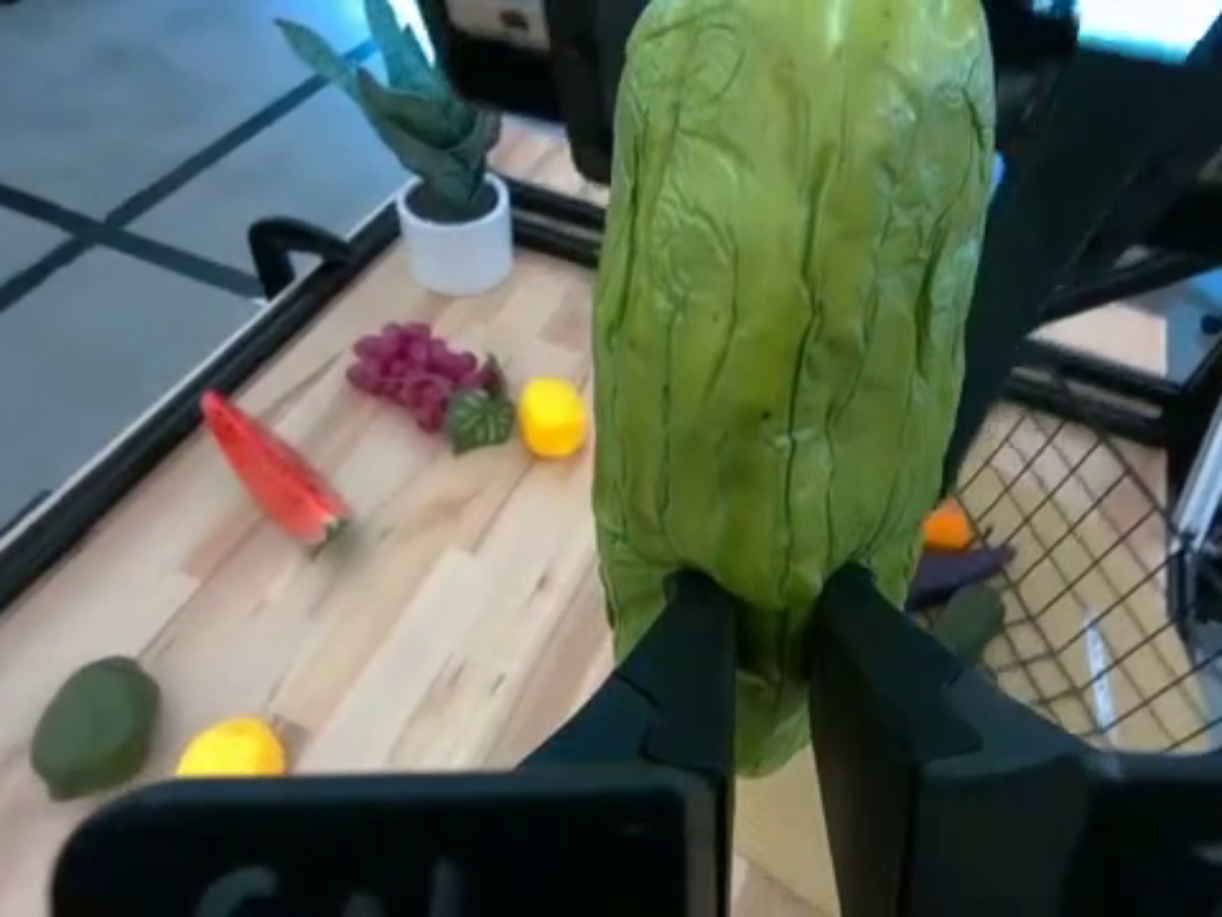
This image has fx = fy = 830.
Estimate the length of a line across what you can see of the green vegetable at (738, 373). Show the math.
True span: about 4.7 cm
Edge pixels: (594, 357), (958, 399)
Span in pixels = sqrt((958 - 594)^2 + (399 - 357)^2) = 366 px
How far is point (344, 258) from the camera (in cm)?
73.8
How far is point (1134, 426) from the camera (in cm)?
71.0
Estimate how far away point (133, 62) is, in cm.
265.1
